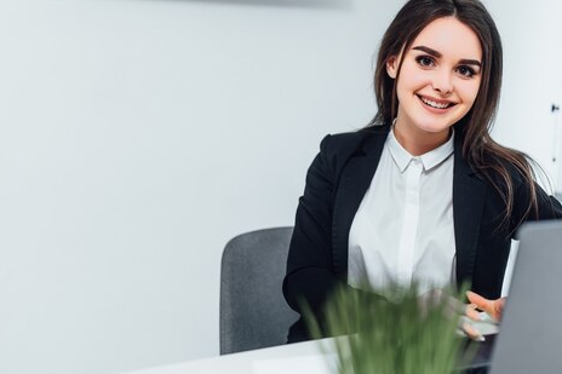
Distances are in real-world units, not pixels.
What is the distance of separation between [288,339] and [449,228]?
39cm

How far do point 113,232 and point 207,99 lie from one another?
1.49 ft

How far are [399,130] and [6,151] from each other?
97 cm

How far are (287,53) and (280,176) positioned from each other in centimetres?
37

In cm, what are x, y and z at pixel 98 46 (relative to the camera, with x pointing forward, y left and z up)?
(180, 47, 37)

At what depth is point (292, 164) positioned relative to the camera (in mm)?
2106

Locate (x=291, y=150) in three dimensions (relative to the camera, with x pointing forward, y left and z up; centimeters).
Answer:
(210, -3, 11)

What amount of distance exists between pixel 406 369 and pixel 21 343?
147 centimetres

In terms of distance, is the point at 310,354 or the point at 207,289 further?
the point at 207,289

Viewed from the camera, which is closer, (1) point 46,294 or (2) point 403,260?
(2) point 403,260

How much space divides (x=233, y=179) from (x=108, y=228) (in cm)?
38

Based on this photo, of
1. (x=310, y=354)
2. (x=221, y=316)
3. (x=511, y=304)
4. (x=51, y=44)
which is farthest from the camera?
(x=51, y=44)

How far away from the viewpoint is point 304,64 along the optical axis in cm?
208

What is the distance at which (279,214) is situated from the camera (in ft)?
6.91

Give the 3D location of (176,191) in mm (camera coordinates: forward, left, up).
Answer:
(1935, 294, -14)

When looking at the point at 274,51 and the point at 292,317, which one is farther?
the point at 274,51

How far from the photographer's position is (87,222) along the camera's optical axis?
1.84 metres

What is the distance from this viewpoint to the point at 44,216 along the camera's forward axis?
5.86 feet

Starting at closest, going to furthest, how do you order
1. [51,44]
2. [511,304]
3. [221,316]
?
1. [511,304]
2. [221,316]
3. [51,44]

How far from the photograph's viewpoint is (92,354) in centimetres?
188

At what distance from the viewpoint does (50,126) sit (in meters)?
1.77

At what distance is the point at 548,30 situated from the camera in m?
2.63

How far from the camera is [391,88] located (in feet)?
4.85
